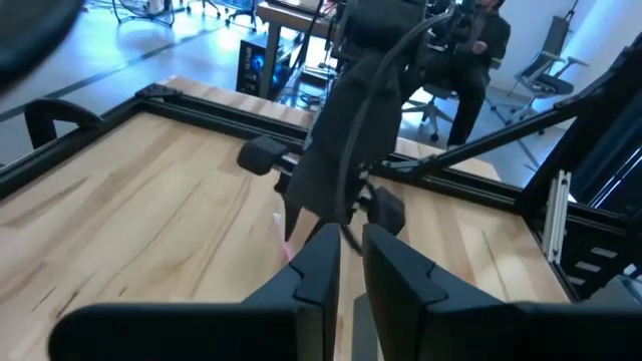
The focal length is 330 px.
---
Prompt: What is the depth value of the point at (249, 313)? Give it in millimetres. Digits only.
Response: 35

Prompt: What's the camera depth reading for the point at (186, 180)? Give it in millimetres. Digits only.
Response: 470

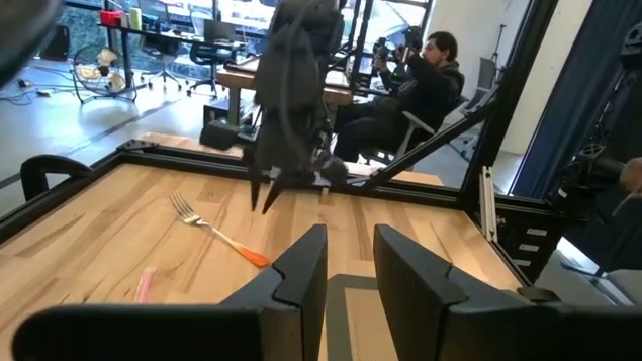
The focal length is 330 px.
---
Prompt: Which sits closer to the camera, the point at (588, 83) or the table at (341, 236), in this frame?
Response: table at (341, 236)

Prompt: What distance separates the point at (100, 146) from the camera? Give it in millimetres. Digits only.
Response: 2737

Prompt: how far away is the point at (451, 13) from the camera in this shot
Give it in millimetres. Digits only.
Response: 3552

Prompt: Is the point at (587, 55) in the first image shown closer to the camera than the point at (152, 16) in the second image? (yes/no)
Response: yes

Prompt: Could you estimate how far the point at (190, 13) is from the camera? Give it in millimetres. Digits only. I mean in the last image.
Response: 3830

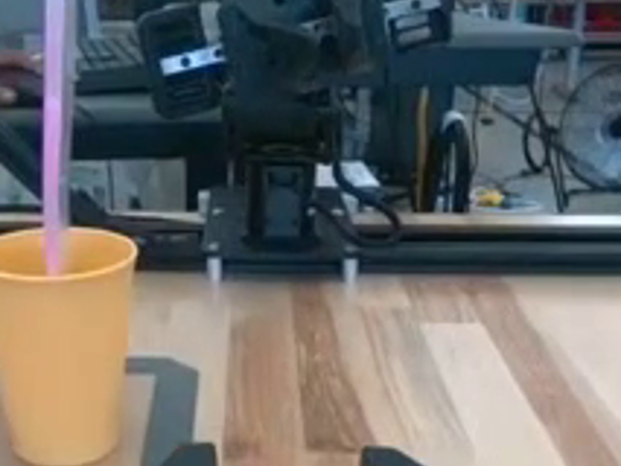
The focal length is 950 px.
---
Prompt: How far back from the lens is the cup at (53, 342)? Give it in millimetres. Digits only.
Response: 433

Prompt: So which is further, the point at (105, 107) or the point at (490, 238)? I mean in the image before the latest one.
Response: point at (105, 107)

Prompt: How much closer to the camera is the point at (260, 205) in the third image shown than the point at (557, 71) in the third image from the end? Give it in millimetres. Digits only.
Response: 2707

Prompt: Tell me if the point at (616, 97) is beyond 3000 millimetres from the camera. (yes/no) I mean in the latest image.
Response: yes

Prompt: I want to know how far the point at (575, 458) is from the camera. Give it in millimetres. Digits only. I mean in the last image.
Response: 495

